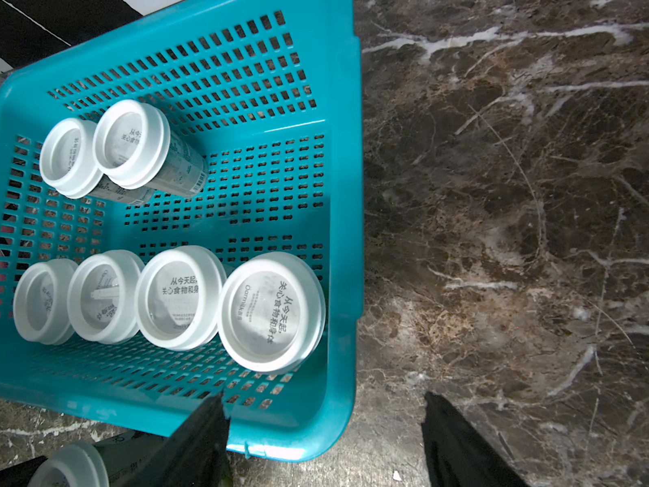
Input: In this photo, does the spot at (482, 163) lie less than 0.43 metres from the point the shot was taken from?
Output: yes
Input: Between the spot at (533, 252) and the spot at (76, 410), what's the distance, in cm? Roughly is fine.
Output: My estimate is 32 centimetres.
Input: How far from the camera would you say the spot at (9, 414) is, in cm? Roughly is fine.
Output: Around 34 centimetres.
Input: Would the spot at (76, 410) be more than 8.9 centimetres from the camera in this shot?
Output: yes
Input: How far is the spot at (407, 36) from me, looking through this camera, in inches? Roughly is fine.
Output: Approximately 10 inches.
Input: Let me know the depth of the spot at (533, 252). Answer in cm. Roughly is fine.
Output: Depth: 20 centimetres.
